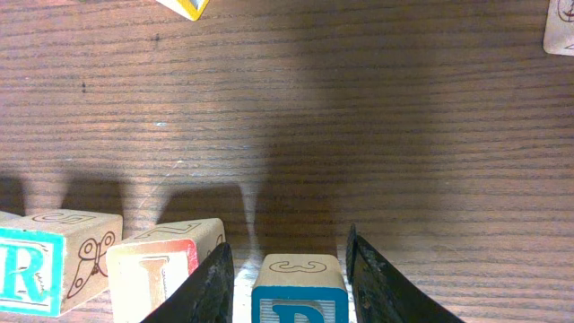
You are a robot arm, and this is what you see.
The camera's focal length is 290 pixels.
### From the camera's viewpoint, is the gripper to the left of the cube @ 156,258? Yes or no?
No

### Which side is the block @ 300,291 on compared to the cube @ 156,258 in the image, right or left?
right

